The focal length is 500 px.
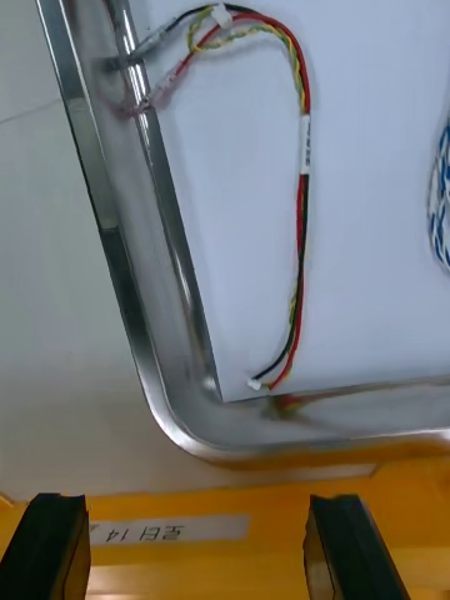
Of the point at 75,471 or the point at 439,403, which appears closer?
the point at 439,403

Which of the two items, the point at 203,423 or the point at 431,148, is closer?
the point at 431,148

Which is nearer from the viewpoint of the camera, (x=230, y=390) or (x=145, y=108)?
(x=145, y=108)

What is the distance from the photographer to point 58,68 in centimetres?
18.4

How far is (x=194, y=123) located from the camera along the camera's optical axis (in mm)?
210

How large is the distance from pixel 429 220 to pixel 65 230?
166mm

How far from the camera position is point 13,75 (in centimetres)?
22.2

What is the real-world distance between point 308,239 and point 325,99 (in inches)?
2.27

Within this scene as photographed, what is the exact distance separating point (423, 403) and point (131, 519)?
5.79 inches

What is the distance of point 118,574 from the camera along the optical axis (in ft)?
0.669

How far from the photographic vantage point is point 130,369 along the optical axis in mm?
255

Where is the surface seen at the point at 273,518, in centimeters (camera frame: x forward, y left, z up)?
(22.4, -2.1, -9.6)

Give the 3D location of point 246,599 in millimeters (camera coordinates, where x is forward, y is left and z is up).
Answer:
(278, -12, -163)

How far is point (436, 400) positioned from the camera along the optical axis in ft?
0.690

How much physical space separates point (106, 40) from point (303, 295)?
0.453 ft

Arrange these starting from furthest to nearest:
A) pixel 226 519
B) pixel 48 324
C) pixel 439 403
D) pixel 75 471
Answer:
pixel 75 471
pixel 48 324
pixel 226 519
pixel 439 403

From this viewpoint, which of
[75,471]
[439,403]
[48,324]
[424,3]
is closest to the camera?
[424,3]

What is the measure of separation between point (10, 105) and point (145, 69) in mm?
72

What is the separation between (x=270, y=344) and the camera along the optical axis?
0.759 ft

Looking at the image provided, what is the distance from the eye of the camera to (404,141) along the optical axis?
0.196 m

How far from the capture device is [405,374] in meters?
0.222

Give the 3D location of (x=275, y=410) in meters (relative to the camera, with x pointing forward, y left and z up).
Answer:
(0.232, -0.023, -0.051)

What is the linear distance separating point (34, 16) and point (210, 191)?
11.5cm
